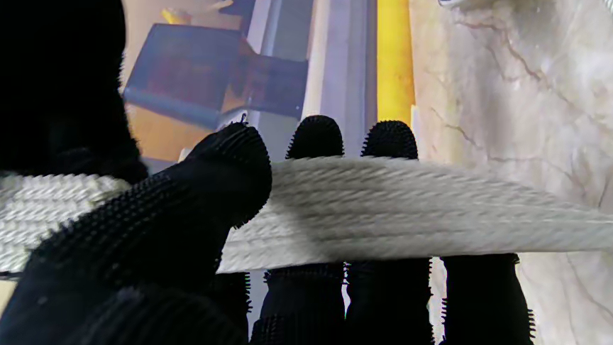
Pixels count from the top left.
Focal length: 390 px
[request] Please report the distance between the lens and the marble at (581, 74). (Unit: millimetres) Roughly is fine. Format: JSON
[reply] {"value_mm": 242}
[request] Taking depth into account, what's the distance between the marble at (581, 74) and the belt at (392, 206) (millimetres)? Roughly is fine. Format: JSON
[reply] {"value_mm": 215}
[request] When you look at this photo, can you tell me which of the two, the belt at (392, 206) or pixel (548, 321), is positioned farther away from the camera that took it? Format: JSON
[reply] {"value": "pixel (548, 321)"}
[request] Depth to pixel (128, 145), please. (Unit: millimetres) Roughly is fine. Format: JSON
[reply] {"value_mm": 212}
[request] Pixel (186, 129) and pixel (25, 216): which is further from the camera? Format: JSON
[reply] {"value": "pixel (186, 129)"}
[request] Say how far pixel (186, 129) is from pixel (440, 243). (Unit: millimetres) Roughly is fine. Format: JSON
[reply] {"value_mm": 467}
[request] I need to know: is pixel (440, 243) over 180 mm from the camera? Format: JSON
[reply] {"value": false}
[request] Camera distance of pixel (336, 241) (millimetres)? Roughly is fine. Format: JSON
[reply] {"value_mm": 104}
